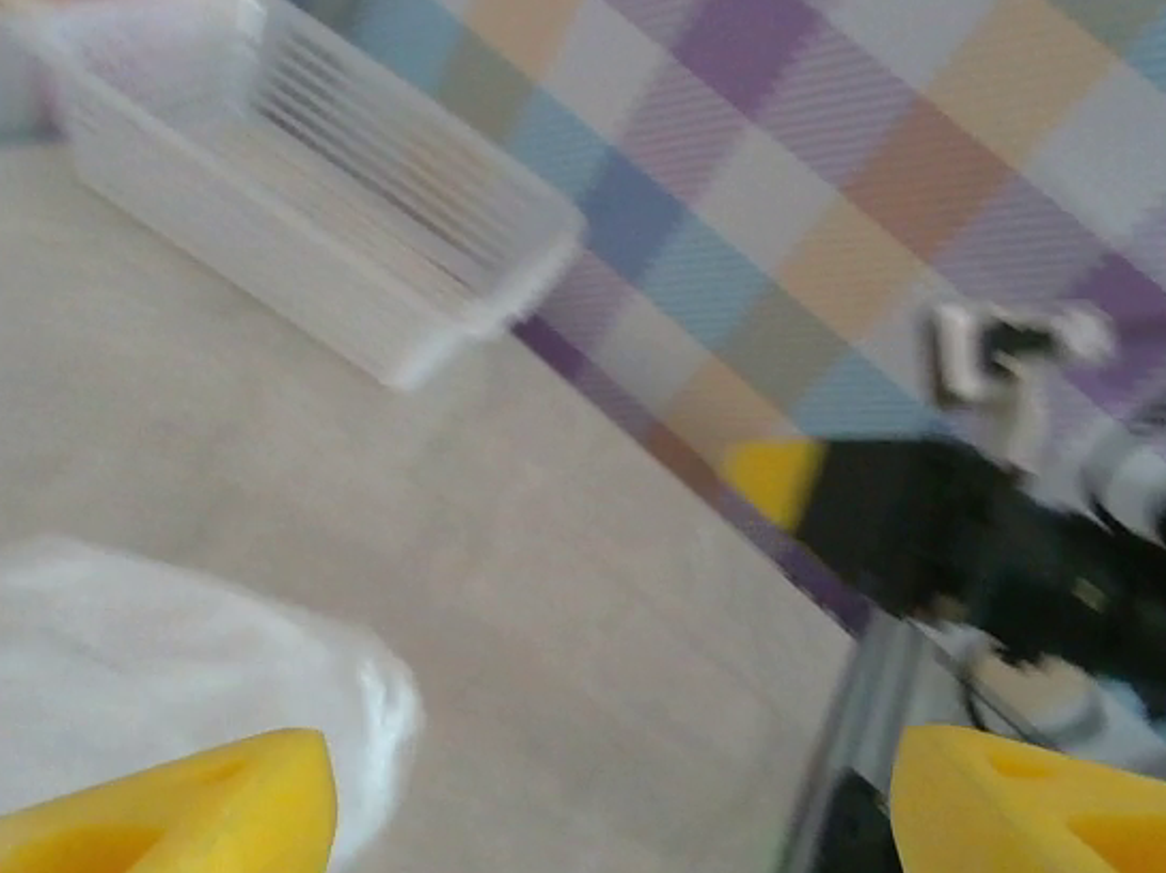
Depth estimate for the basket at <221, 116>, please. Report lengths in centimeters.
approx. 70.6cm
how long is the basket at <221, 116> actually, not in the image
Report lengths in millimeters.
approx. 349mm
